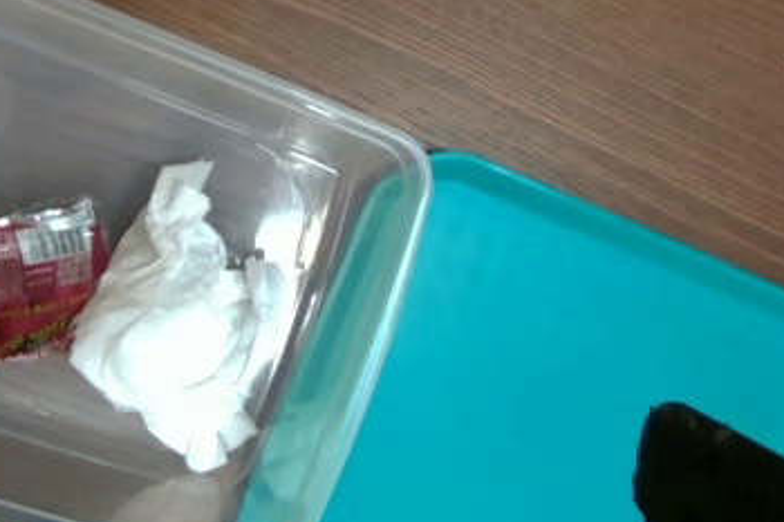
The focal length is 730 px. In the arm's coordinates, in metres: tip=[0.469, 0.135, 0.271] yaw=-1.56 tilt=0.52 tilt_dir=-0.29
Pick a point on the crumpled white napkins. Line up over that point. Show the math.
Crumpled white napkins: at (178, 317)
Spot straight below the gripper: (200, 264)
Offset right in the image ≈ -0.010 m
Offset up in the image ≈ -0.021 m
Image right, in the arm's axes = (cos(yaw), sin(yaw)) = (cos(-1.56), sin(-1.56)) = (0.011, -1.000)
Image up, in the arm's axes = (-sin(yaw), cos(yaw)) = (1.000, 0.011)
Move = offset right × image right + offset up × image up = -0.010 × (0.011, -1.000) + (-0.021) × (1.000, 0.011) = (-0.021, 0.010) m
New position = tip + move = (0.469, 0.135) + (-0.021, 0.010) = (0.448, 0.145) m
Distance to move = √((-0.021)² + 0.010²) = 0.023 m
Lined up before the move (within 0.02 m)? 0.023 ≥ 0.02, so no
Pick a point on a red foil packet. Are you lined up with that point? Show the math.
Red foil packet: at (12, 281)
Spot straight below the gripper: (200, 264)
Offset right in the image ≈ -0.086 m
Offset up in the image ≈ -0.010 m
Image right, in the arm's axes = (cos(yaw), sin(yaw)) = (cos(-1.56), sin(-1.56)) = (0.011, -1.000)
Image up, in the arm's axes = (-sin(yaw), cos(yaw)) = (1.000, 0.011)
Move = offset right × image right + offset up × image up = -0.086 × (0.011, -1.000) + (-0.010) × (1.000, 0.011) = (-0.011, 0.086) m
New position = tip + move = (0.469, 0.135) + (-0.011, 0.086) = (0.458, 0.221) m
Distance to move = √((-0.011)² + 0.086²) = 0.087 m
Lined up (within 0.02 m)? 0.087 ≥ 0.02, so no
